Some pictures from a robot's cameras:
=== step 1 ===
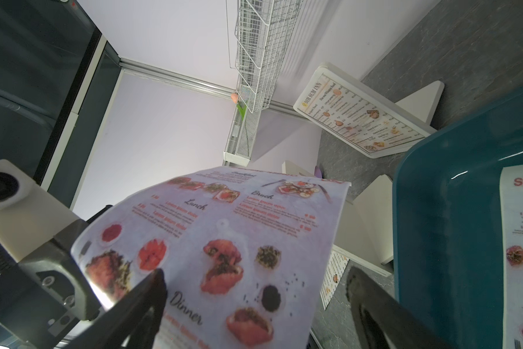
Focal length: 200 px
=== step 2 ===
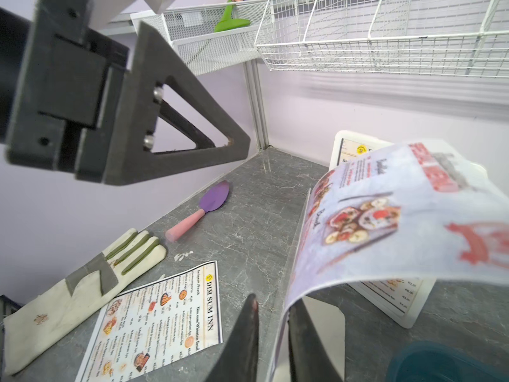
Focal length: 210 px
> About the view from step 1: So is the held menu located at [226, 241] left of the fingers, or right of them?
left
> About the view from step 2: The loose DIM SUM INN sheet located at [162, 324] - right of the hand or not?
no
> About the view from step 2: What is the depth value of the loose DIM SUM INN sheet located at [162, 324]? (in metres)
0.341 meters
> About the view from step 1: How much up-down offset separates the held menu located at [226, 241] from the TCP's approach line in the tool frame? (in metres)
up by 0.010 meters
